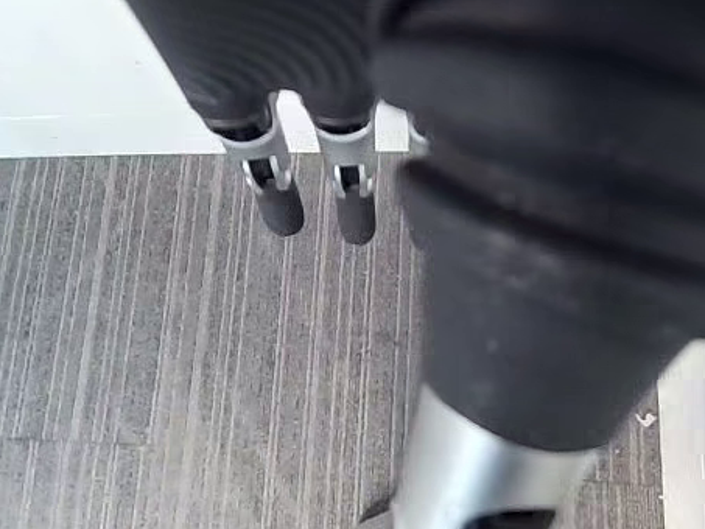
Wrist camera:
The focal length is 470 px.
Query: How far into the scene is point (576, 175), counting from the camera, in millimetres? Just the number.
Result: 43
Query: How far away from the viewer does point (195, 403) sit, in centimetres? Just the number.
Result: 56.1
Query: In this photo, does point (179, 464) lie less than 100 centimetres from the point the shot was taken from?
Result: yes
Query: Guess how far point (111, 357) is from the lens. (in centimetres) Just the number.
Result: 59.3
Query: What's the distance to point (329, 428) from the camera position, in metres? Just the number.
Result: 0.524
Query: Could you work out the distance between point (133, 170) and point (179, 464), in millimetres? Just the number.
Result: 368
